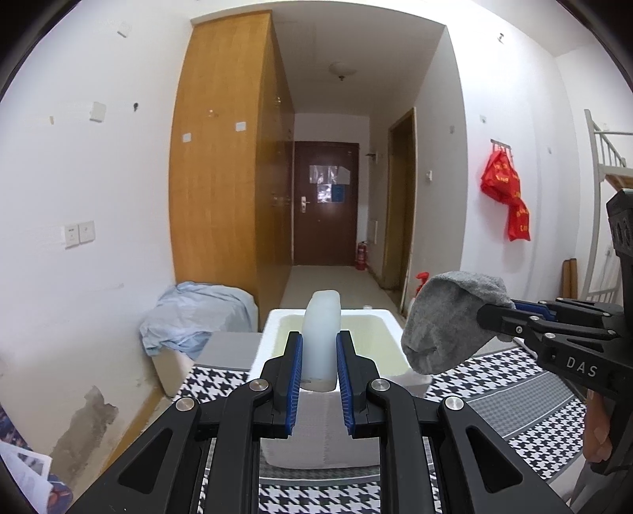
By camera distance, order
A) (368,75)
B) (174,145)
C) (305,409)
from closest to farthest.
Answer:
(305,409), (174,145), (368,75)

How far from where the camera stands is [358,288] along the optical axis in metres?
3.092

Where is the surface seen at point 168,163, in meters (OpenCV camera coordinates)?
(-0.953, -0.712, 1.213)

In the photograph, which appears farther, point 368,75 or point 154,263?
point 368,75

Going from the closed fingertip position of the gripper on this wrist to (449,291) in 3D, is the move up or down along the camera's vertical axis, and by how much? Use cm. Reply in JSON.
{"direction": "up", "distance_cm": 2.2}

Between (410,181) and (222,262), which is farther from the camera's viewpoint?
(410,181)

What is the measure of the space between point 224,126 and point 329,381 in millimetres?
1529

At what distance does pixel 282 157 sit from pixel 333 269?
197.1 cm

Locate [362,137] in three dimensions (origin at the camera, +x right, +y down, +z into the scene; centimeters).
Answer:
(71.1, -223.2, 346.8)

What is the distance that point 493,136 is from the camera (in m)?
1.097

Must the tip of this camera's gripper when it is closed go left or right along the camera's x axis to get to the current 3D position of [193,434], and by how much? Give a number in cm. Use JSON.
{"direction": "left", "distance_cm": 3.9}

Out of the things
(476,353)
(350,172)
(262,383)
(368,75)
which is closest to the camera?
(262,383)

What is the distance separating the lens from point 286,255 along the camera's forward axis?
3151mm

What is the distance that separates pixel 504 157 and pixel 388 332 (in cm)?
157.6

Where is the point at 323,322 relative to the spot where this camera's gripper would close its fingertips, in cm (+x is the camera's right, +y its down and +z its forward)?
(0.3, -0.9, 0.1)

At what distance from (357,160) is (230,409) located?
13.251 ft

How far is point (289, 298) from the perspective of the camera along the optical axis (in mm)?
2729

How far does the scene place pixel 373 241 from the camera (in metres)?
3.487

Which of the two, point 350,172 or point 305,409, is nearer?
point 305,409

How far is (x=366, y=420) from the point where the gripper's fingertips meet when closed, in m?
0.066

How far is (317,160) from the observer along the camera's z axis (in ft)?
11.733

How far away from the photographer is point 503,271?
1370mm

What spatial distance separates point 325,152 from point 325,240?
1.461 meters

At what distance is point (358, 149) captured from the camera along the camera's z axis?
11.560ft

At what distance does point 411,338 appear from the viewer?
19.9 centimetres

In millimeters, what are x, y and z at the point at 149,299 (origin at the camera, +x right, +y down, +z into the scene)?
(-959, 139, 1136)

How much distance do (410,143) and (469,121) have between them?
3.607 ft
